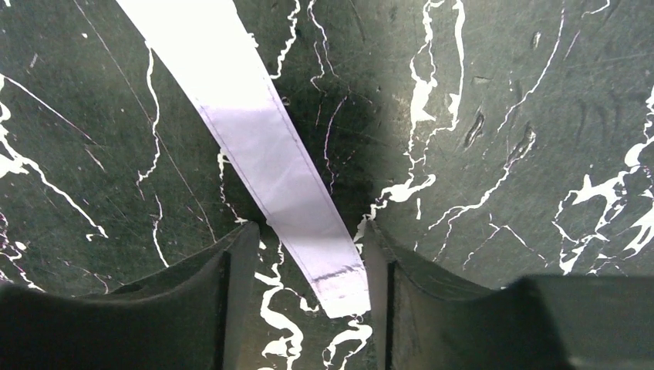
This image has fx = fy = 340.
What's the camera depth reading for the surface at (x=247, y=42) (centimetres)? About 11.0cm from the camera.
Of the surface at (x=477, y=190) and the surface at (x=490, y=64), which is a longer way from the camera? That would be the surface at (x=477, y=190).
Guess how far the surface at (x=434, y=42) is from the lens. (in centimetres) Roughly 11.0cm.
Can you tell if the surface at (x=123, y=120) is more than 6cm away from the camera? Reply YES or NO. YES
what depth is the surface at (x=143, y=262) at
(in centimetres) Looks like 16.4cm.
